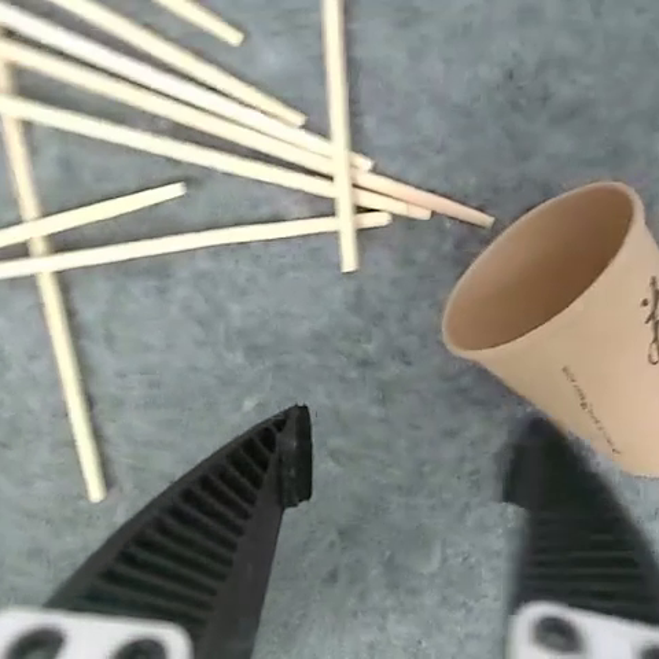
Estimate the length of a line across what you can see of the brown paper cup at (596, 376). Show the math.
Physical span ≈ 10.2 cm
Edges: (517, 222), (648, 476)
Span in the image = √((648 − 517)² + (476 − 222)²) = 286 px
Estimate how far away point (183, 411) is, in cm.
24.3
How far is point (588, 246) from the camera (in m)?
0.224
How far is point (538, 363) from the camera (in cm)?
18.5
